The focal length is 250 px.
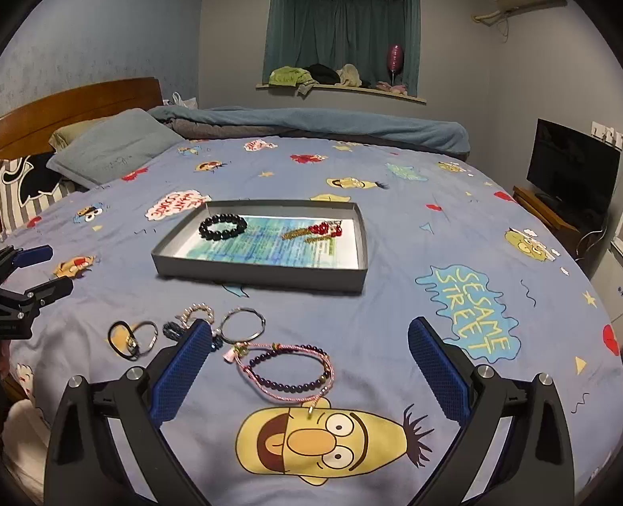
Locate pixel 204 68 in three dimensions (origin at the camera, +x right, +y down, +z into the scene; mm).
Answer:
(-1090, -1909, 1813)

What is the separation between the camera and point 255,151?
892 millimetres

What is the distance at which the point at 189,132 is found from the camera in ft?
3.73

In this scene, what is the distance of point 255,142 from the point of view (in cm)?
99.0

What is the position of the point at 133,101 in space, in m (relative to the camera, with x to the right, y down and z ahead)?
(-1.220, -1.051, 1.107)

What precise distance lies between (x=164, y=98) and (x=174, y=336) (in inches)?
86.11

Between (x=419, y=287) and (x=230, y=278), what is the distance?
0.24m

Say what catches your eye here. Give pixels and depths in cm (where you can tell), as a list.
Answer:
- grey tray (167,260): 29.1 cm
- rolled blanket (311,126): 112.0 cm
- TV (572,172)
- pearl bracelet (197,310)
- silver ring (151,336)
- pillow (111,150): 71.6 cm

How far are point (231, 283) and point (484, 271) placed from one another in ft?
1.23

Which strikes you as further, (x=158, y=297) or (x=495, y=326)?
(x=158, y=297)

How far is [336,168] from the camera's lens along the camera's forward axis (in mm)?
721

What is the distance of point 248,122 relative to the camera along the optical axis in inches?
44.07

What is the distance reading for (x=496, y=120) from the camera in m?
1.48

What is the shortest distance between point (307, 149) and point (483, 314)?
34.59 inches

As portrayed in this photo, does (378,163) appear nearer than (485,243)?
No

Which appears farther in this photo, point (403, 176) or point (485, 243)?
point (403, 176)

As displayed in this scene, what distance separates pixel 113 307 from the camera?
0.25 metres

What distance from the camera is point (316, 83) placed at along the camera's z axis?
1.88m
